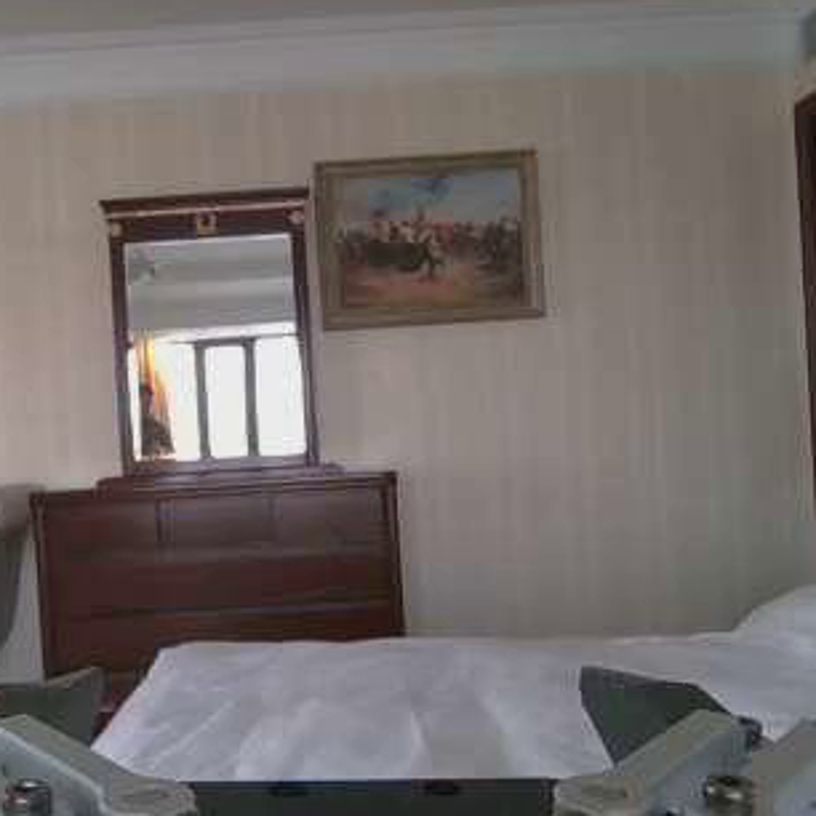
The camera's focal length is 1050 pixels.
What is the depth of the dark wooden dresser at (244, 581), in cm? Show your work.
Actual span ≈ 112.9 cm
Edges: (42, 596), (398, 570)
Apparent span = √((398 - 42)² + (596 - 570)²) = 357 px
Depth = focal length × actual span / apparent span = 1050 × 112.9 / 357 = 332.1 cm
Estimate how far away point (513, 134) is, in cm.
377.9
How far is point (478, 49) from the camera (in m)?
3.774
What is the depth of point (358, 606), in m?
3.312
